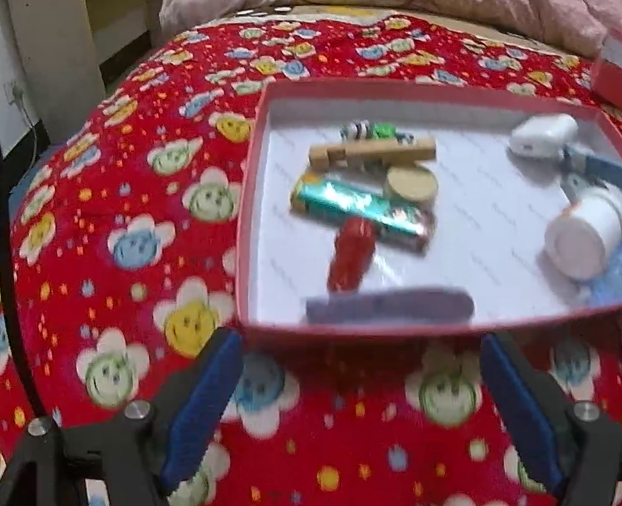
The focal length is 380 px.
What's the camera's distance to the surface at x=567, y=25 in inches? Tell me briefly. 19.5 inches or so.
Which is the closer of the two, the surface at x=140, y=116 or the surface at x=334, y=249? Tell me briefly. The closer one is the surface at x=334, y=249.
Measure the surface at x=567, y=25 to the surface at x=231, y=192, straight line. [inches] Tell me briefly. Estimated: 28.5 inches.
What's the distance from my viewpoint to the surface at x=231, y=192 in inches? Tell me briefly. Close to 8.5 inches.
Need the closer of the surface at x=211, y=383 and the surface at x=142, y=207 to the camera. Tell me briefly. The surface at x=211, y=383 is in front.
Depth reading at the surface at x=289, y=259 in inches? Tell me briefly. It's 7.6 inches away.
